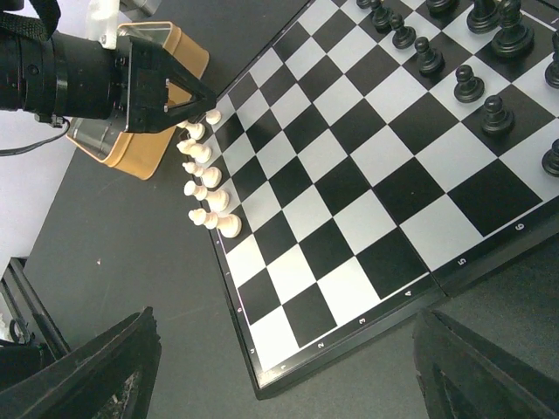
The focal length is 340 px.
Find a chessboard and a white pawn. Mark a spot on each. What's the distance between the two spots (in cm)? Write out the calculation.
Chessboard: at (377, 201), depth ≈ 21.6 cm
White pawn: at (230, 224), depth ≈ 27.5 cm
Difference in the image plane ≈ 10.2 cm
Depth difference = 27.5 - 21.6 = 5.9 cm
Total distance = √(difference in the image plane² + depth difference²) = √(10.2² + 5.9²) = 11.8 cm
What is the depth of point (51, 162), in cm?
65.1
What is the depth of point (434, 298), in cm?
18.2
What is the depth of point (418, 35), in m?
0.231
